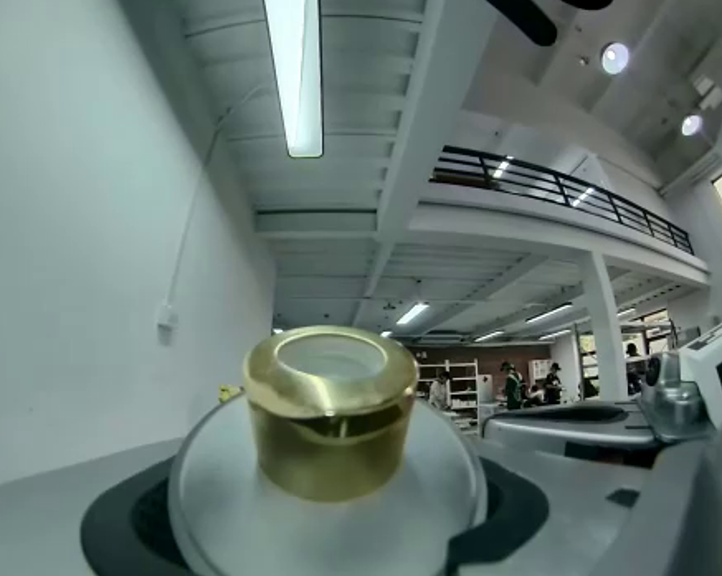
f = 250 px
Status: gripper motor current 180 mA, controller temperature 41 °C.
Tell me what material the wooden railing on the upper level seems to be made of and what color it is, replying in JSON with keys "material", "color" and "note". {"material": "metal", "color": "black", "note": "The railing does not look wooden; it appears to be black metal."}
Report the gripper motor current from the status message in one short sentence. The gripper motor current is 180 mA.
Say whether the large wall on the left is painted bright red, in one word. No
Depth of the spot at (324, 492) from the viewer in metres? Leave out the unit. 0.06
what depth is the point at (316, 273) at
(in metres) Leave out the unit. 3.47
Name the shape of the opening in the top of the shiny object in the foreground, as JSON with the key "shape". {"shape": "round"}
